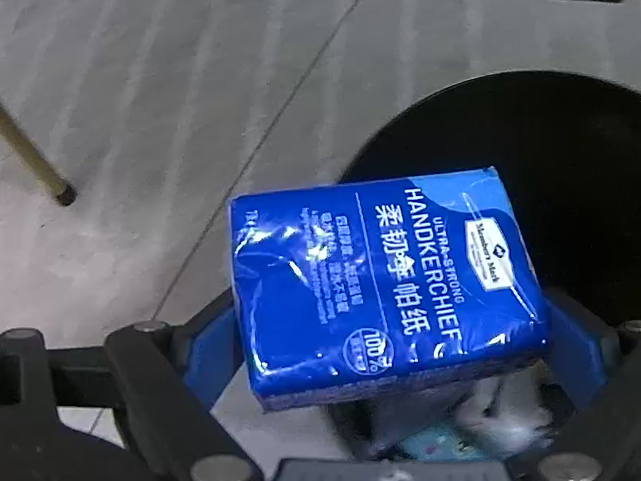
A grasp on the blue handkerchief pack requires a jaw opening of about 2.8 inches.
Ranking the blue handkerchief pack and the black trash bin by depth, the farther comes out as the black trash bin.
